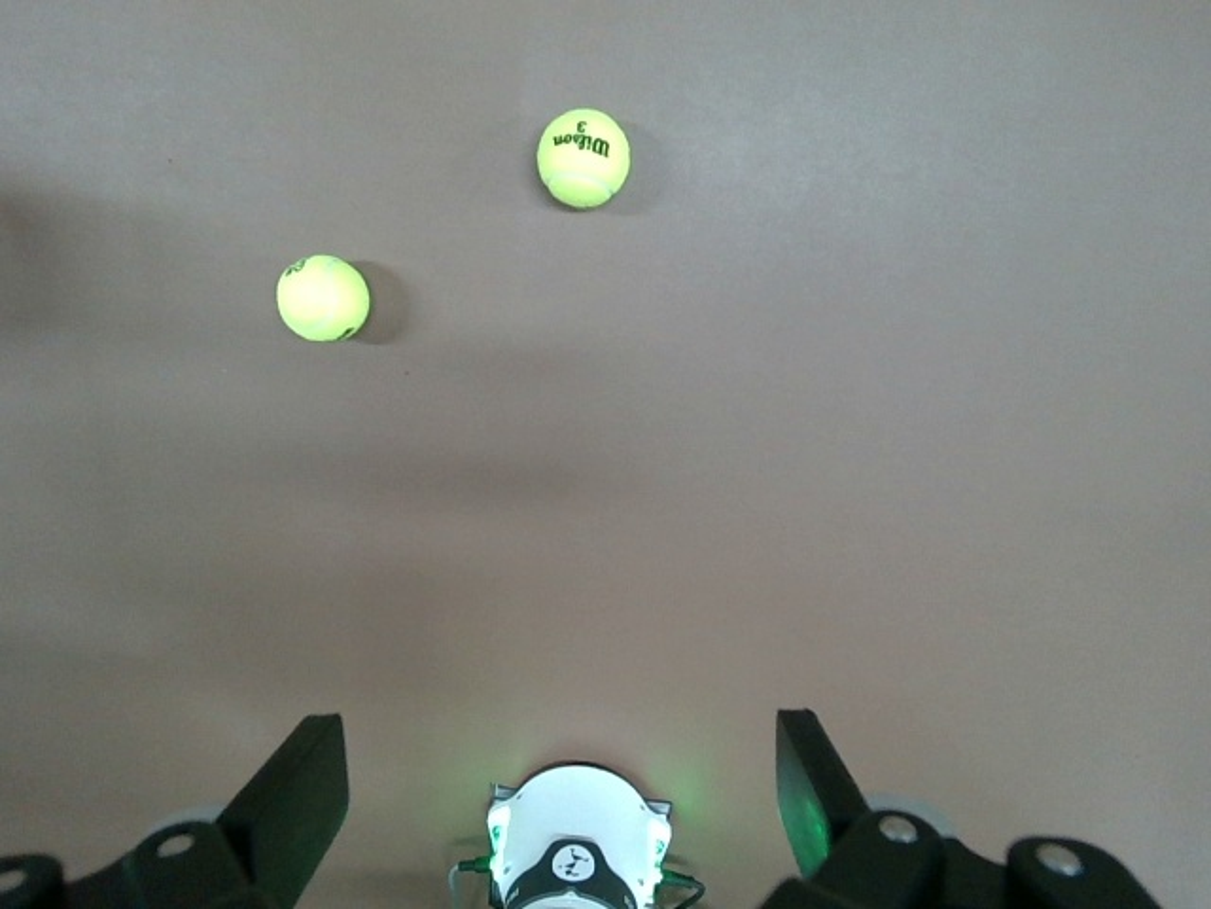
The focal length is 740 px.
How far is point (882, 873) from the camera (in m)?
0.095
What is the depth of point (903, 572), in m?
0.666
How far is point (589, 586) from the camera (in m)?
0.680
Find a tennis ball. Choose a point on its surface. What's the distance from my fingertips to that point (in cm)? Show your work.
Where the fingertips would meet: at (561, 724), depth ≈ 16.4 cm
Tennis ball: at (581, 146), depth ≈ 51.5 cm
Ahead = object depth - fingertip depth = 51.5 - 16.4 = 35.1 cm
Right of the fingertips ≈ -0.9 cm
Down from the fingertips ≈ -27.9 cm
Distance = √(ahead² + right² + down²) = √(35.1² + (-0.9)² + (-27.9)²) = 44.8 cm
